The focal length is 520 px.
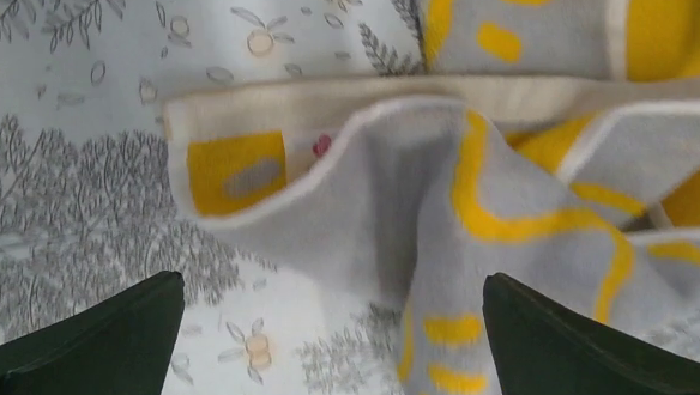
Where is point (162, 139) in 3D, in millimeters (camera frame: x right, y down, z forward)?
(-65, -20, 178)

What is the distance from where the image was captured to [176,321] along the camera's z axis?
5.68 inches

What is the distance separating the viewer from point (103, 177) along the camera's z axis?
17.7 centimetres

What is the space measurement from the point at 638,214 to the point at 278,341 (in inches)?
6.33

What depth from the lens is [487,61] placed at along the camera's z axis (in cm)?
20.4

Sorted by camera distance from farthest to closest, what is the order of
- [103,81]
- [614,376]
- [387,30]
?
[387,30] → [103,81] → [614,376]

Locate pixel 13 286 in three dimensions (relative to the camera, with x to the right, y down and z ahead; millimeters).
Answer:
(-119, 32, 178)

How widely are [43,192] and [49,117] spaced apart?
2.6cm

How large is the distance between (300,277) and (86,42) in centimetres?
11.3

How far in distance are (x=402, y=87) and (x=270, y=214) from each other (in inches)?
2.77

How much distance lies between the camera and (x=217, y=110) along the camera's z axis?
18.1cm

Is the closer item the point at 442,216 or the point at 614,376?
the point at 614,376

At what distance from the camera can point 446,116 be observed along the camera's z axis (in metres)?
0.19

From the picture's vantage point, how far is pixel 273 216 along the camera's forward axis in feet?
0.57

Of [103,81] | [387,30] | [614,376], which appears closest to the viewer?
[614,376]

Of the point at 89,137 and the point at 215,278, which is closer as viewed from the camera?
the point at 89,137

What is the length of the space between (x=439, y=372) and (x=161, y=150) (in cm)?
12.5

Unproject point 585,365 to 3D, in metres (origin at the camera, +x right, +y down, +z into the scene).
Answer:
(0.041, 0.029, 0.088)

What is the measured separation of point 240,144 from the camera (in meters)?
0.19

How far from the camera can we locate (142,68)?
0.17 m

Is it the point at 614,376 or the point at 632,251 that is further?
the point at 632,251

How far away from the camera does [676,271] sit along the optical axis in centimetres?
20.8

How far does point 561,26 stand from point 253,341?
17.8cm
